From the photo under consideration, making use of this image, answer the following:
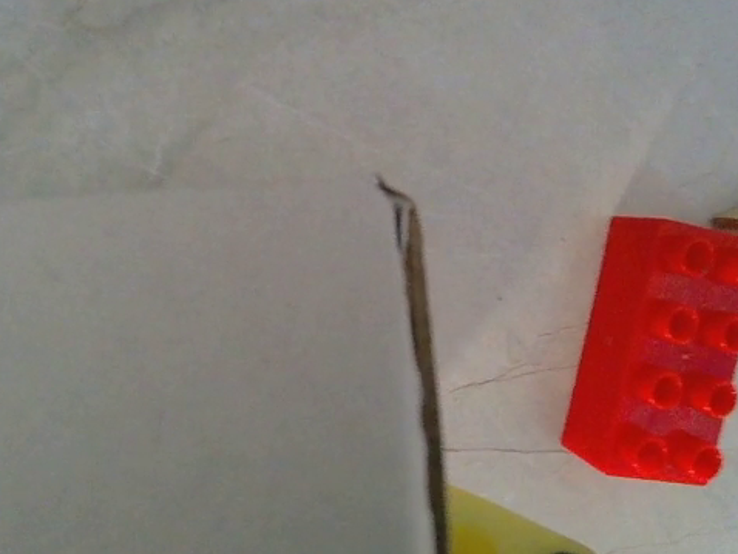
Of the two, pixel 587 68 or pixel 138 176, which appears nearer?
pixel 138 176

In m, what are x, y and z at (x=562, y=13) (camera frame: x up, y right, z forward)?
(0.066, 0.049, 0.153)

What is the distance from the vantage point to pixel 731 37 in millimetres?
166

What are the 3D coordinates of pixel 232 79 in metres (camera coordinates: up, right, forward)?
(0.044, -0.031, 0.134)

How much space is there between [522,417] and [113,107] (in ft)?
0.415

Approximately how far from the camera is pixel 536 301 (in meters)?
0.161

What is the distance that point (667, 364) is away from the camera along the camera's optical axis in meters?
0.151

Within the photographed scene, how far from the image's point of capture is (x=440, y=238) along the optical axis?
152mm

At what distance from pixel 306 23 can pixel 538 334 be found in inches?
3.81

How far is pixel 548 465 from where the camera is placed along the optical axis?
168 millimetres

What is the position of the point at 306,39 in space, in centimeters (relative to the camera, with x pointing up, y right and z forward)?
(5.5, -1.4, 13.7)

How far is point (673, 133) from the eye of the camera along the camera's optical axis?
165 millimetres

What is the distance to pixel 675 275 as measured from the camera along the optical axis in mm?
148

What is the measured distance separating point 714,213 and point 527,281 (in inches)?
2.33

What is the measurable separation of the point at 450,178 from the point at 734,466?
124 millimetres

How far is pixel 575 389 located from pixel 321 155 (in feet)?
0.301

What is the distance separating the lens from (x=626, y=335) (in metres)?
0.151

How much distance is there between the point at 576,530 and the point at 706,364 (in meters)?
0.058

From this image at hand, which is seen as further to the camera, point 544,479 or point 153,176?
point 544,479

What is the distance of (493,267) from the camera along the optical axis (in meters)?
0.156
